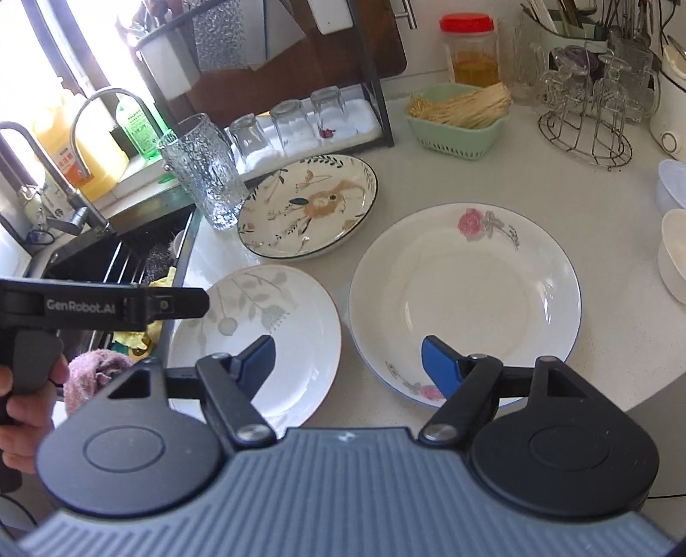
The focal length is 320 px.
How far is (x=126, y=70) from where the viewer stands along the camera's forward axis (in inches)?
19.64

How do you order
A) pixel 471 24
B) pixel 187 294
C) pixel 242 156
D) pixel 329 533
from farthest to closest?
pixel 242 156 > pixel 471 24 > pixel 187 294 > pixel 329 533

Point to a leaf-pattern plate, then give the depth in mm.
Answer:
[257, 326], 310 mm

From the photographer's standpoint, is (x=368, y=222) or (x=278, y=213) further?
(x=278, y=213)

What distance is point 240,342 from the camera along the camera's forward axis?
1.001ft

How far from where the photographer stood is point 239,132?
46.2 centimetres

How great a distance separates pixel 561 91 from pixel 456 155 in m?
0.20

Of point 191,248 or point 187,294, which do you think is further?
point 191,248

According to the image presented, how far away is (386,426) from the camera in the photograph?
227 millimetres

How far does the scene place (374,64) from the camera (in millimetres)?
350

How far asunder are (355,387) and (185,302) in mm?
153

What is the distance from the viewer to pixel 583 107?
1.184 ft

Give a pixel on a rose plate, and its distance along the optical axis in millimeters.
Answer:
(463, 300), 271 millimeters

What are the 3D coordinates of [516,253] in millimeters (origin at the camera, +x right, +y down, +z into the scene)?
(162, -9, 275)

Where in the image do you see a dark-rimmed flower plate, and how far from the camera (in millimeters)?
(309, 206), 401 millimeters

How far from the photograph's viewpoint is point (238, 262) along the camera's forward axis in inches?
15.09

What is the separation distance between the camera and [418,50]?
470 mm

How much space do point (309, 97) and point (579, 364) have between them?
19.70 inches

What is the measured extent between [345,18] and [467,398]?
41.0cm

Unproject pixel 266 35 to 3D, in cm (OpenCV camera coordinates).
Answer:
(-10.3, -28.9, 32.0)
